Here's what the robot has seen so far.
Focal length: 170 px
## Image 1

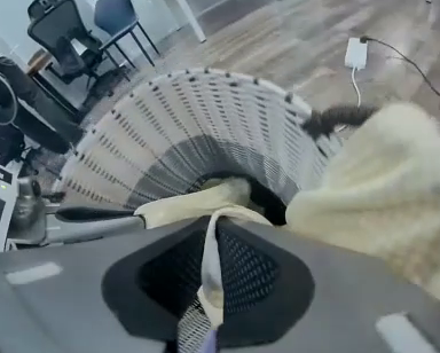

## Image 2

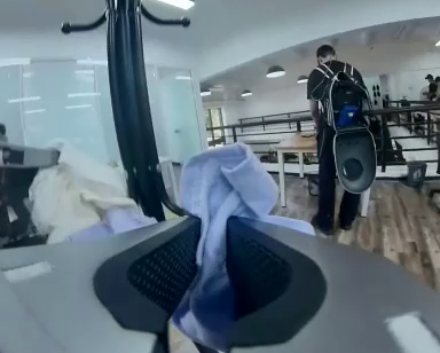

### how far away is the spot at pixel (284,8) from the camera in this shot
Approximately 67.5 inches

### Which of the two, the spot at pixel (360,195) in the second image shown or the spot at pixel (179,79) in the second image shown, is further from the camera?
The spot at pixel (179,79) in the second image shown

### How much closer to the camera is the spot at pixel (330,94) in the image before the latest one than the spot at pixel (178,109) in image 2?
106.1 inches

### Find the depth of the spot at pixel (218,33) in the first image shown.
Approximately 42.5 inches

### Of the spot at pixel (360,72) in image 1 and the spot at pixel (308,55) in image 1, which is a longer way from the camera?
The spot at pixel (308,55) in image 1

